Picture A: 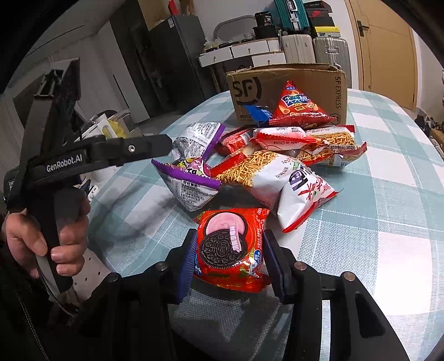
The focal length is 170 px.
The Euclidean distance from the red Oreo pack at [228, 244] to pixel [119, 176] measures 13.7 in.
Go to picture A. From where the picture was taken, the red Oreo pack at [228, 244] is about 4.0 in away.
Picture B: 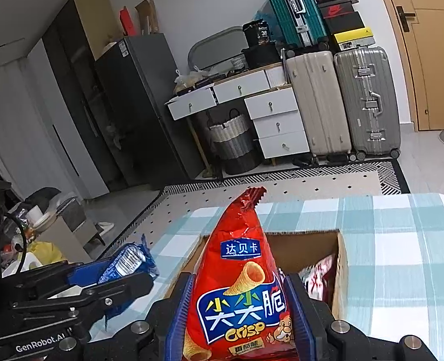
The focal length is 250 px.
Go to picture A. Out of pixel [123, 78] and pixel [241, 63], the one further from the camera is pixel [123, 78].
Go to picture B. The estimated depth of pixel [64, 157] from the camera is 111.9 in.
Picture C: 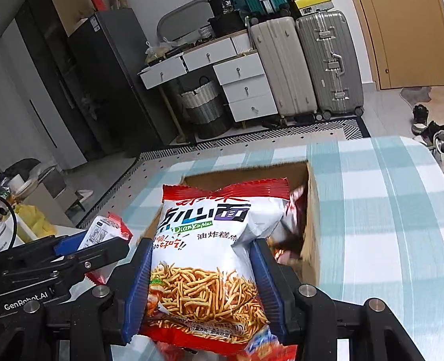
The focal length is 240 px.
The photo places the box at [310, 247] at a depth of 7.5 in.
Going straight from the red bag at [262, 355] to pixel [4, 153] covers 141.2 in.
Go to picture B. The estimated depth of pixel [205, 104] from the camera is 70.7 in.
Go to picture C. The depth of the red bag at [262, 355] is 7.2 in.
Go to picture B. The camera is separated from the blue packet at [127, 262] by 6.5 in.
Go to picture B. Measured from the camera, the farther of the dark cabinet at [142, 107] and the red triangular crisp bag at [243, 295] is the dark cabinet.
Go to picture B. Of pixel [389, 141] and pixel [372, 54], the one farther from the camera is pixel [389, 141].
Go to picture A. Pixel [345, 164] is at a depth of 5.9 in.
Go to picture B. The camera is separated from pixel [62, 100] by 94.7 in.
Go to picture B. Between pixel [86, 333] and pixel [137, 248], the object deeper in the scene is pixel [137, 248].
